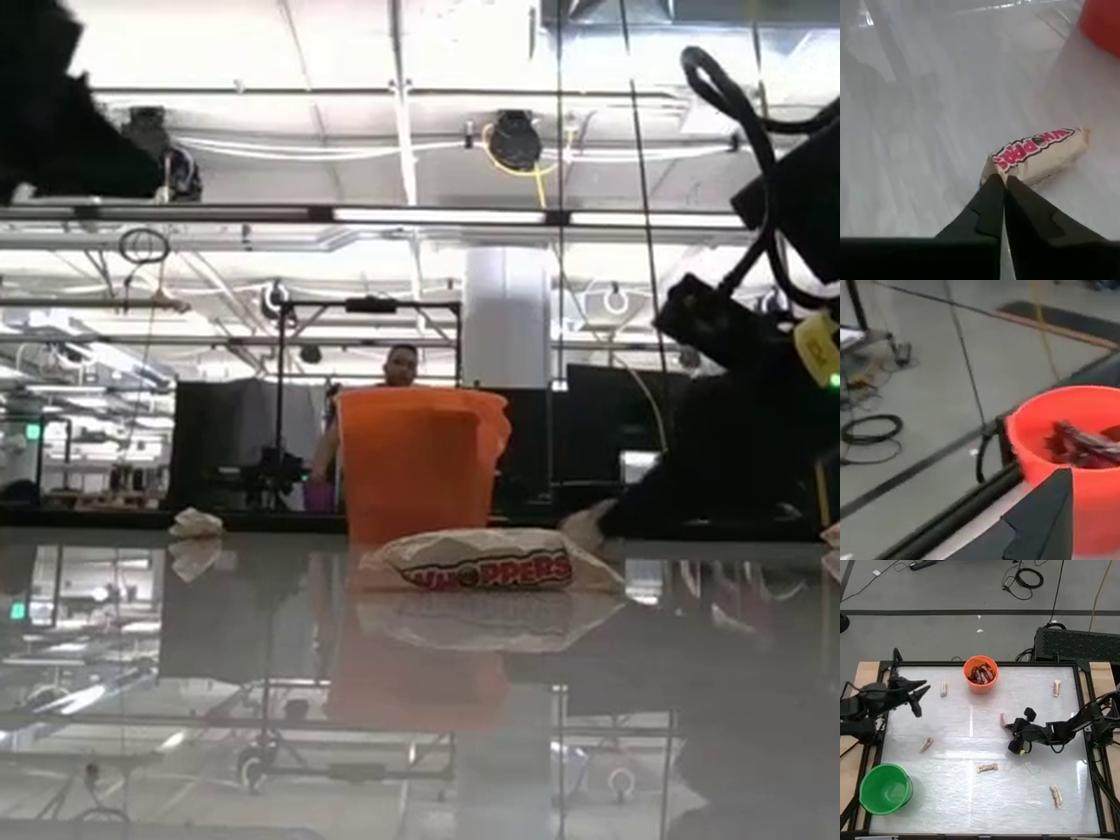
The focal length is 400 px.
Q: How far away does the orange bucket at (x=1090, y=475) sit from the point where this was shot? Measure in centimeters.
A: Measured from the camera, the orange bucket at (x=1090, y=475) is 31 centimetres away.
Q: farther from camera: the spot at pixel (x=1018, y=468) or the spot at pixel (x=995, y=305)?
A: Ranking the spot at pixel (x=1018, y=468) and the spot at pixel (x=995, y=305) by depth, the farther comes out as the spot at pixel (x=995, y=305).
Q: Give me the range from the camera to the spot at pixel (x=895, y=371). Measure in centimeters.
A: Looking through the camera, the spot at pixel (x=895, y=371) is about 288 centimetres away.
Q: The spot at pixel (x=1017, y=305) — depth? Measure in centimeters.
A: From where the picture was taken, the spot at pixel (x=1017, y=305) is about 374 centimetres away.
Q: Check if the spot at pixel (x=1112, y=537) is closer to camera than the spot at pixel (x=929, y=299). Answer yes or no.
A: Yes.
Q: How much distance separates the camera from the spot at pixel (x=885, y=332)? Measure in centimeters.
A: The estimated depth of the spot at pixel (x=885, y=332) from the camera is 317 centimetres.
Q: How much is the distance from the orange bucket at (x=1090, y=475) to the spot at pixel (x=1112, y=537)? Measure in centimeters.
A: distance from the orange bucket at (x=1090, y=475) to the spot at pixel (x=1112, y=537) is roughly 11 centimetres
